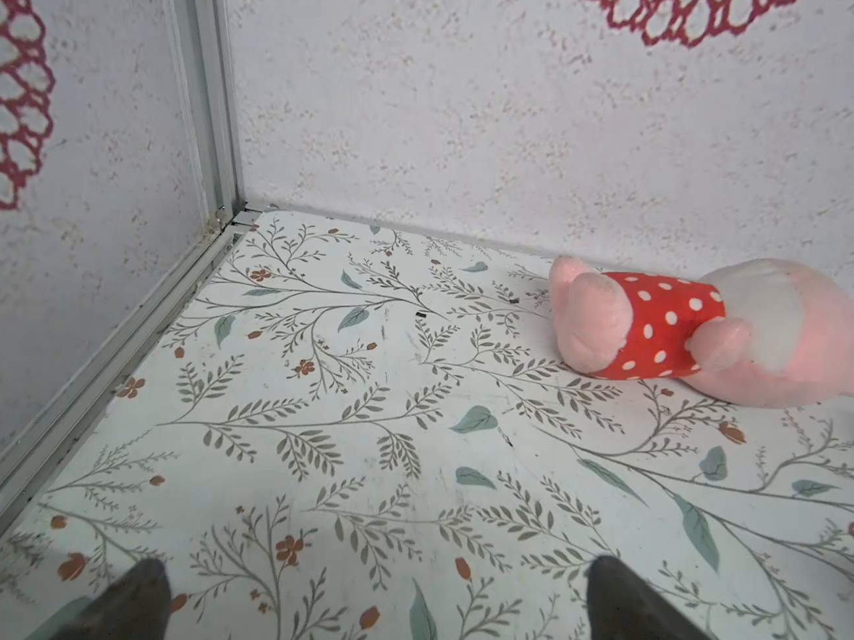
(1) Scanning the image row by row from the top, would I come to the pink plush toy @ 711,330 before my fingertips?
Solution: yes
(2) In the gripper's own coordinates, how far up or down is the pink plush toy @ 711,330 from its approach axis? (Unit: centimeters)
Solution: 2.4 down
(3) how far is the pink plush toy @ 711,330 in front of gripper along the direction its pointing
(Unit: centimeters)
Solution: 16.0
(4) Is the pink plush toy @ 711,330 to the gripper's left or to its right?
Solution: right
